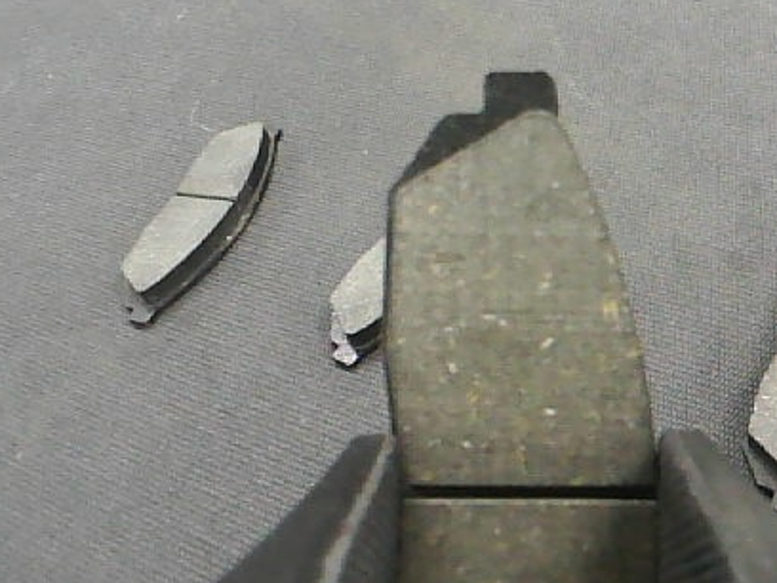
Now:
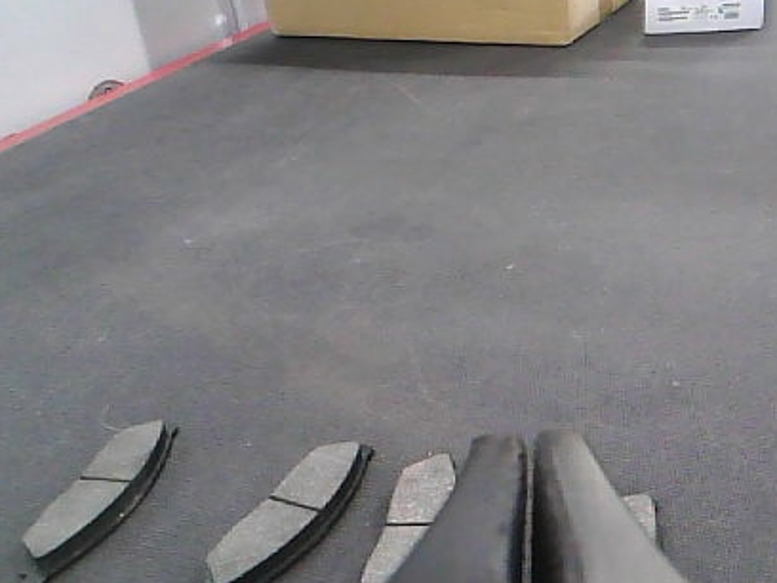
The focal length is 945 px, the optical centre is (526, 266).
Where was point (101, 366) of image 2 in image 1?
[185, 50]
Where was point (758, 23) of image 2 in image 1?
out of view
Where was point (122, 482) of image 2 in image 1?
[225, 201]
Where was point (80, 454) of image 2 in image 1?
[174, 161]
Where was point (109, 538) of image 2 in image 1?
[219, 265]
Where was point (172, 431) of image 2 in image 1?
[274, 134]
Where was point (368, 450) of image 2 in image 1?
hidden
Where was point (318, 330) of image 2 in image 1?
[434, 2]
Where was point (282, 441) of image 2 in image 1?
[404, 148]
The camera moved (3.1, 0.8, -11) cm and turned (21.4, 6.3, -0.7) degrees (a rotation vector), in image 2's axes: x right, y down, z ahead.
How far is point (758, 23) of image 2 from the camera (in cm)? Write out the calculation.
In image 1: out of view, so can't triangulate
Depth: about 111.1 cm
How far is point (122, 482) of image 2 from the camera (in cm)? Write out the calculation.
In image 1: (225, 201)
Lens distortion: small
With the camera's turn undone = (225, 201) rotated by (-21.4, -6.3, 0.7) degrees = (86, 564)
Disparity in y = 564 - 482 = 82 px
Pixels from centre = 564 - 266 = 298 px
Depth = (focal length * move down - pixels from centre * move ahead) / disparity = (945 * 0.8 - 298 * (-11)) / 82 = (756 - (-3278)) / 82 = 4034 / 82 = 49.2 cm
